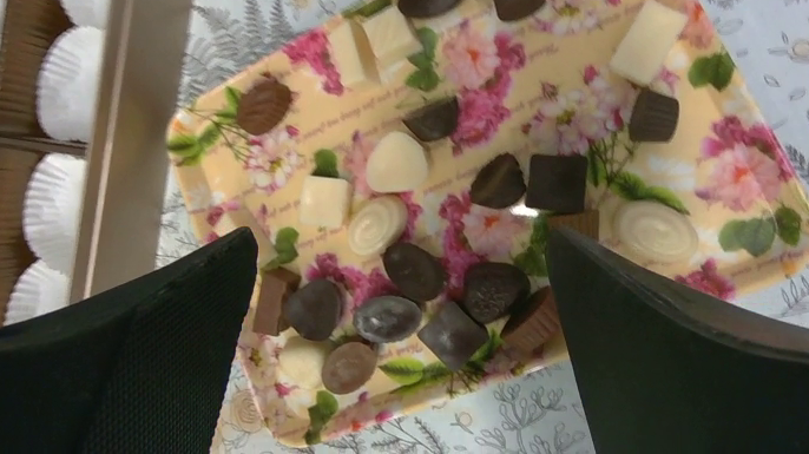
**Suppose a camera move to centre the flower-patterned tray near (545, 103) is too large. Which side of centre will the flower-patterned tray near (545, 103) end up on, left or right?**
left

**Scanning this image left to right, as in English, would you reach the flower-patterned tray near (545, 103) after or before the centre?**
after

